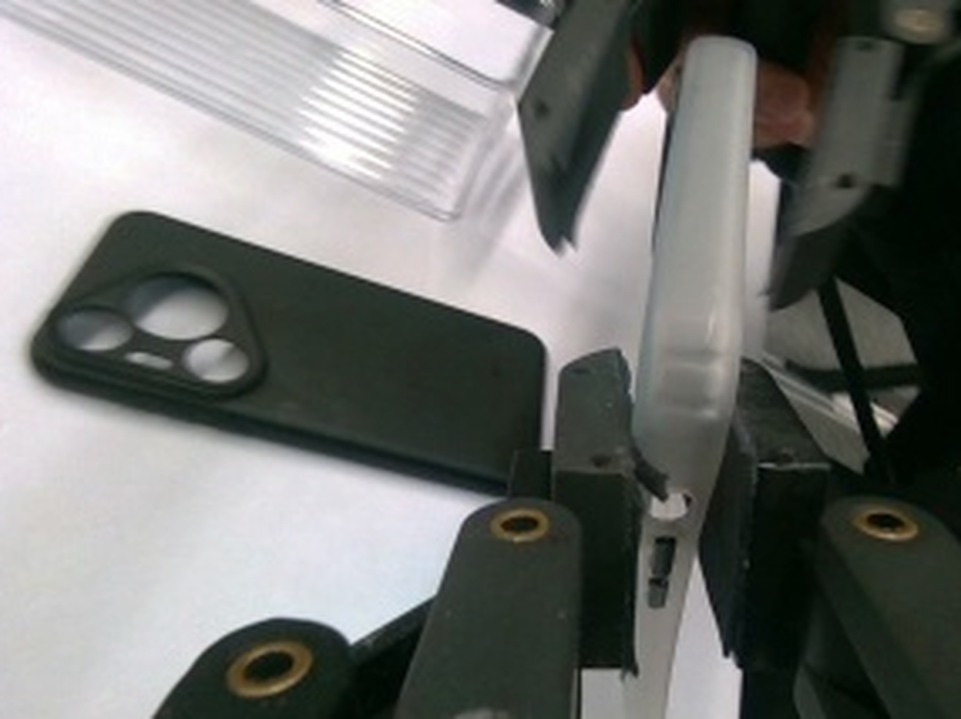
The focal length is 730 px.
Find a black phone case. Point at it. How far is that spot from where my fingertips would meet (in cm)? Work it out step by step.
Where the fingertips would meet: at (647, 445), depth ~ 11.2 cm
Black phone case: at (364, 374), depth ~ 25.4 cm
Forward = object depth - fingertip depth = 25.4 - 11.2 = 14.2 cm
Right of the fingertips ~ -8.5 cm
Down from the fingertips ~ -1.6 cm
Straight-line distance = sqrt(forward**2 + right**2 + down**2) = sqrt(14.2**2 + (-8.5)**2 + (-1.6)**2) = 16.6 cm
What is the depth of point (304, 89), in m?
0.340
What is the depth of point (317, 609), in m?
0.212
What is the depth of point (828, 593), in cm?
7.2
